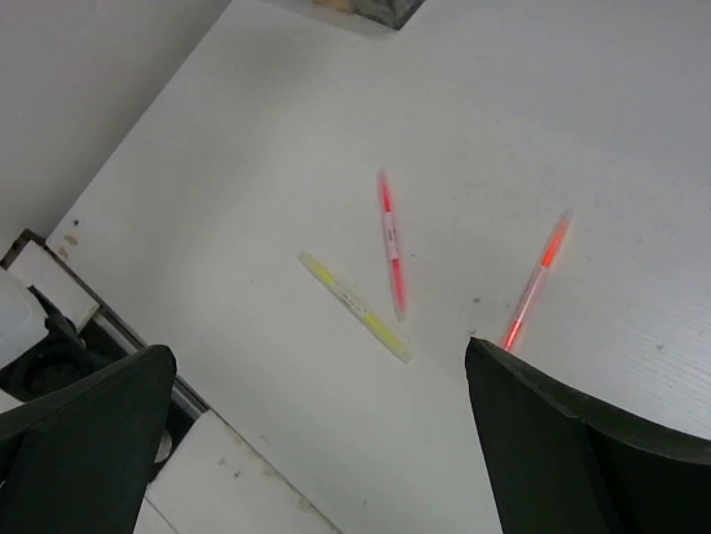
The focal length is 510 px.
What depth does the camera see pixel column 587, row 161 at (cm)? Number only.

42.6

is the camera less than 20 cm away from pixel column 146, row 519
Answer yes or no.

no

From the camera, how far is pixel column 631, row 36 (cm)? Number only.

45.9

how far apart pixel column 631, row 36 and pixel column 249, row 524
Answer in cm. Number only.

52.5

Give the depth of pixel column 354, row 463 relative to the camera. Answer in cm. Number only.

39.2

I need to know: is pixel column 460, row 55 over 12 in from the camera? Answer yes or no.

yes

